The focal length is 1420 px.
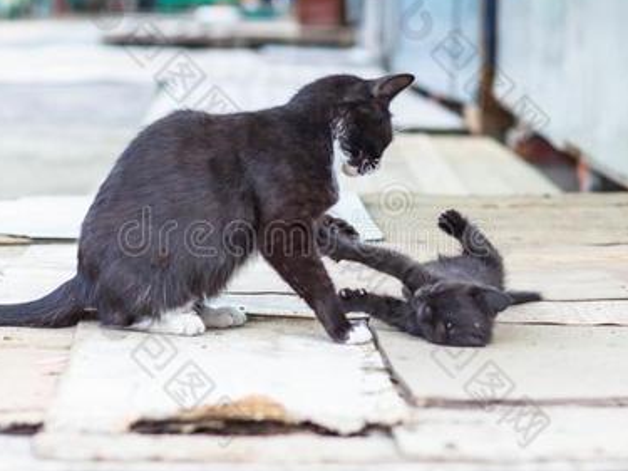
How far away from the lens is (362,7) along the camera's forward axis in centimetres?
1440

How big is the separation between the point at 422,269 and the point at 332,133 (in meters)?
0.33

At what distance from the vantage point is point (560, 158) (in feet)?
23.8

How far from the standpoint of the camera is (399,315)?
2.82 meters

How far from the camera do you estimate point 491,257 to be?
3.14 meters

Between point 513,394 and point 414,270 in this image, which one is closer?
point 513,394

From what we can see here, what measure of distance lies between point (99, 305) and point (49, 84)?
7.63m

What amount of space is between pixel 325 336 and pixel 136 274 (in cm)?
38

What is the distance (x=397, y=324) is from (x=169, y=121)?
606mm

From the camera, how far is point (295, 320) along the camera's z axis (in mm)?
2908

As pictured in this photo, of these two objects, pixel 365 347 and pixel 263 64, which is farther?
pixel 263 64

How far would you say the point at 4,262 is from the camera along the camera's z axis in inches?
136

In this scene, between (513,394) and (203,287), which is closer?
(513,394)

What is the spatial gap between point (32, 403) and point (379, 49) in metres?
9.86

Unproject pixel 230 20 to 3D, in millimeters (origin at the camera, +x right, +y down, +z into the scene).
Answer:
(-914, -2339, 15497)

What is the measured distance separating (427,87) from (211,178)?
7015mm

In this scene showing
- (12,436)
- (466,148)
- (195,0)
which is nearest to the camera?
(12,436)

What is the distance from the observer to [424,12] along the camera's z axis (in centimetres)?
958

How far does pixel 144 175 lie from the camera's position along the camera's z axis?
2758 millimetres

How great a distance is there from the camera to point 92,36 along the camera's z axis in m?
14.9

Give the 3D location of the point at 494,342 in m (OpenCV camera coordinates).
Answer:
(0.34, 0.20, 2.71)

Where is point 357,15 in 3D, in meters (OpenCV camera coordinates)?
(0.46, -2.33, 15.05)

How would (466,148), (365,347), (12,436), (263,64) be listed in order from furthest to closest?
(263,64), (466,148), (365,347), (12,436)
